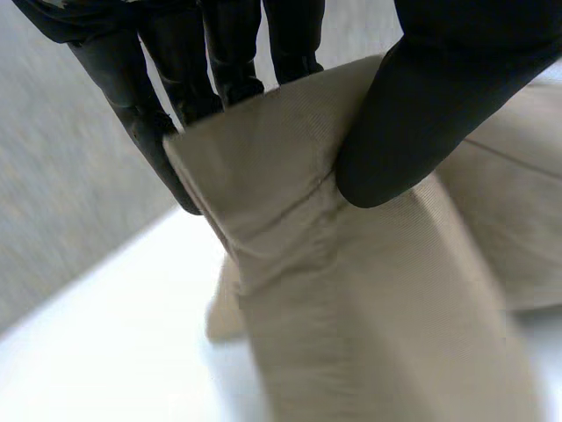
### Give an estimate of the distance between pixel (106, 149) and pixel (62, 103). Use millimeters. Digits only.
88

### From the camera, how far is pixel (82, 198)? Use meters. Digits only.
0.564

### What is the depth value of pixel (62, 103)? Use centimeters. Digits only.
51.7

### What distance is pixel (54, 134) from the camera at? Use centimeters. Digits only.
52.2

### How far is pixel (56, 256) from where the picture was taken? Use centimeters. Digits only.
56.5

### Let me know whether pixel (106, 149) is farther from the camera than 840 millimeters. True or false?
false

